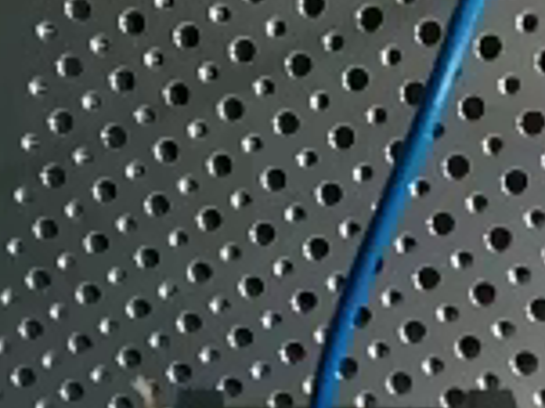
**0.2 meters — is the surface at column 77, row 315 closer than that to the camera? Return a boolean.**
false

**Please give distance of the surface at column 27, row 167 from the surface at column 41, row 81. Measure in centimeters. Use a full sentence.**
The 3D distance between the surface at column 27, row 167 and the surface at column 41, row 81 comes to 3.2 centimeters.

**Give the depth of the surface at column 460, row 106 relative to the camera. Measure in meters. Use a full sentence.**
From the viewpoint of this photo, the surface at column 460, row 106 is 0.360 meters away.

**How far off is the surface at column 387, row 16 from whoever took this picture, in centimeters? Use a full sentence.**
The distance between the lens and the surface at column 387, row 16 is 36.1 centimeters.

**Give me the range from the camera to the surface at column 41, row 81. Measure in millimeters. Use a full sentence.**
The camera sees the surface at column 41, row 81 at a depth of 397 millimeters.

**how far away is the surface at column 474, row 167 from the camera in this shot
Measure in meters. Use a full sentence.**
Looking through the camera, the surface at column 474, row 167 is about 0.362 meters away.

